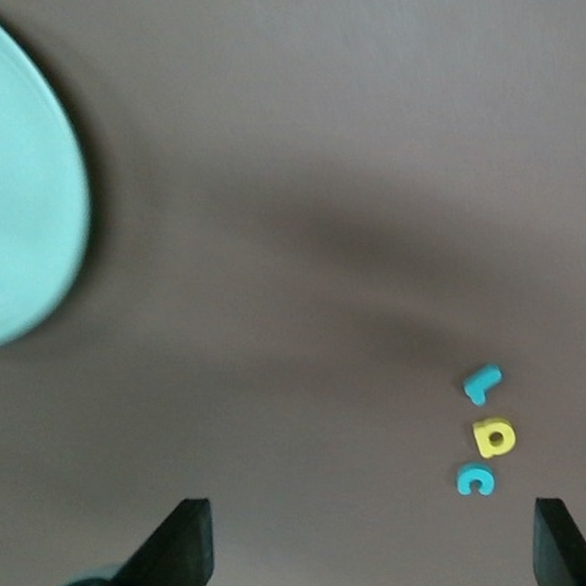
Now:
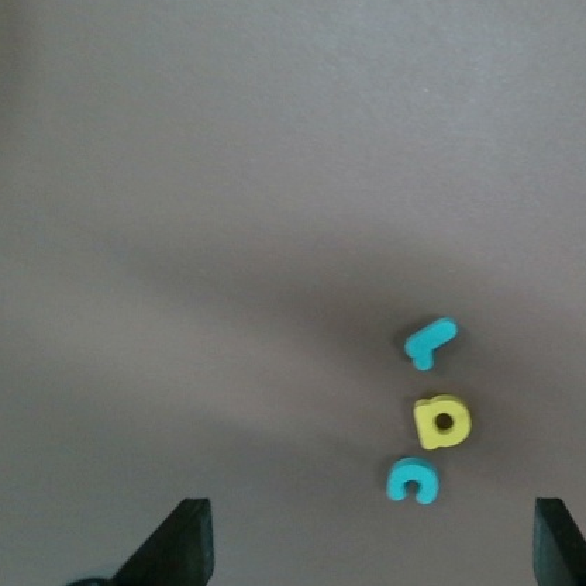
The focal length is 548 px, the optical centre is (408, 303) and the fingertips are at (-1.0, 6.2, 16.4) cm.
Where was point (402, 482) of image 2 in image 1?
[468, 481]
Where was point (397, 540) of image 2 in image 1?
[466, 521]
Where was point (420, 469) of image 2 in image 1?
[480, 471]
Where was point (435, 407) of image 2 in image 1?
[489, 428]
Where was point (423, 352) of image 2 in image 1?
[478, 392]
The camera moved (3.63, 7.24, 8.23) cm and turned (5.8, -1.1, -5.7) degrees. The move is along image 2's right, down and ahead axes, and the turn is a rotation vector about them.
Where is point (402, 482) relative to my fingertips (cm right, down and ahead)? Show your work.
Same point in image 1: (468, 481)
Lens distortion: small
With the camera's turn undone = (468, 481) rotated by (-5.8, 1.1, 5.7) degrees = (460, 551)
Shift in y = 551 − 482 = 69 px
Pixels from centre = 551 − 303 = 248 px
Depth = (focal length × move down − pixels from centre × move ahead) / shift = (548 × 7.24 − 248 × 8.23) / 69 = (3967.52 − 2041.04) / 69 = 1926.48 / 69 = 27.9 cm
Right of the camera = (x − centre x) × depth / focal length = (402 − 408) × 27.9 / 548 = -0.3 cm
Down from the camera = (y − centre y) × depth / focal length = (482 − 303) × 27.9 / 548 = 9.1 cm
Offset = (right, down, depth) − fingertips = (-0.3, 9.1, 27.9) − (-1.0, 6.2, 16.4) = (0.7, 2.9, 11.5) cm
Between the fingers? no
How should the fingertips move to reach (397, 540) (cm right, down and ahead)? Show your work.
Same point in image 1: (466, 521)
Lens distortion: small
With the camera's turn undone = (466, 521) rotated by (-5.8, 1.1, 5.7) degrees = (454, 594)
Shift in x = 454 − 397 = 57 px
Pixels from centre = 454 − 408 = 46 px
Depth = (focal length × move right − pixels from centre × move ahead) / shift = (548 × 3.63 − 46 × 8.23) / 57 = (1989.24 − 378.58) / 57 = 1610.66 / 57 = 28.3 cm
Right of the camera = (x − centre x) × depth / focal length = (397 − 408) × 28.3 / 548 = -0.6 cm
Down from the camera = (y − centre y) × depth / focal length = (540 − 303) × 28.3 / 548 = 12.2 cm
Offset = (right, down, depth) − fingertips = (-0.6, 12.2, 28.3) − (-1.0, 6.2, 16.4) = (0.4, 6.0, 11.9) cm
Between the fingers? no
